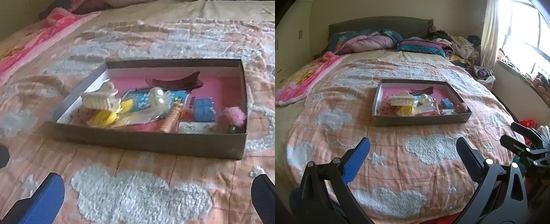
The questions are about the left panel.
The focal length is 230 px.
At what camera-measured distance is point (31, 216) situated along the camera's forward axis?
82 mm

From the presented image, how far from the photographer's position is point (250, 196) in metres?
0.23

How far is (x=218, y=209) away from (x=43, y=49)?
901 mm

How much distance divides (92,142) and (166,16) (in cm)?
77.8

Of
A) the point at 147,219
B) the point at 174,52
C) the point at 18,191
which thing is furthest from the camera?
the point at 174,52

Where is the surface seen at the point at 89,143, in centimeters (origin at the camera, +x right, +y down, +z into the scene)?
(-7.3, 4.7, 34.8)

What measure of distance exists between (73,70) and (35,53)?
383 mm

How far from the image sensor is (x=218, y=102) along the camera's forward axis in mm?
373

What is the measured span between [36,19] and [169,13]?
2.49 meters

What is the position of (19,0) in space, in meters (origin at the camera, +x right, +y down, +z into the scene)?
(-1.545, -1.414, 2.470)

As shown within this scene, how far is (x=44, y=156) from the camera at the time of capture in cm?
35.2

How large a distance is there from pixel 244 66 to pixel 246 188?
30.7cm

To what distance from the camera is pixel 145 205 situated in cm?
25.7

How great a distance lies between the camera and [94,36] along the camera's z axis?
84.4 cm

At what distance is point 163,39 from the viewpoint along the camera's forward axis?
67.8cm

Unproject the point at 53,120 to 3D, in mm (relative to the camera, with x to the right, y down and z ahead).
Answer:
(-144, 15, 377)

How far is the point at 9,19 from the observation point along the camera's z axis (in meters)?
2.38

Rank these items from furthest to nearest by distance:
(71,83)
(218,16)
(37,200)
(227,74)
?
(218,16) > (71,83) > (227,74) > (37,200)

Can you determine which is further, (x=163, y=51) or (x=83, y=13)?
(x=83, y=13)

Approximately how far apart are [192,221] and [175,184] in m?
0.06

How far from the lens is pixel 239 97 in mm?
370

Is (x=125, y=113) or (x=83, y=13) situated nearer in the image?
(x=125, y=113)

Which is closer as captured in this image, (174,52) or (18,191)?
(18,191)
